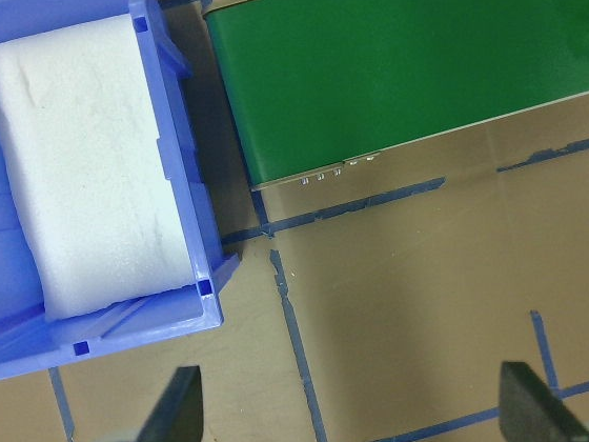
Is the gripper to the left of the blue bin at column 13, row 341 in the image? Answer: no
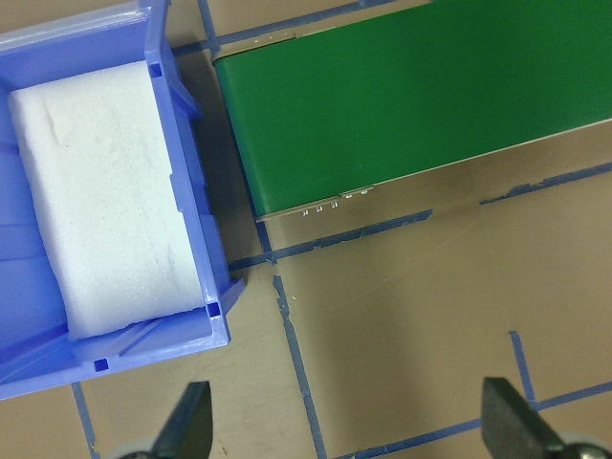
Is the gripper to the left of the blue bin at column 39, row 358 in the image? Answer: no
